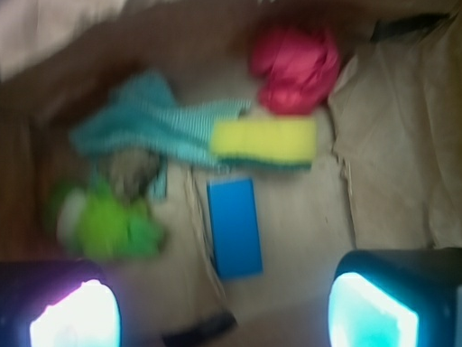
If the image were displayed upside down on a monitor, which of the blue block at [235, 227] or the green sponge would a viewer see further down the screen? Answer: The green sponge
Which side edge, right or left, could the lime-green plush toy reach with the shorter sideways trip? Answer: Left
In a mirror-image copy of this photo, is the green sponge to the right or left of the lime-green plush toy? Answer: Left
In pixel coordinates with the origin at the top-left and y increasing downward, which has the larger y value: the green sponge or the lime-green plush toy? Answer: The lime-green plush toy
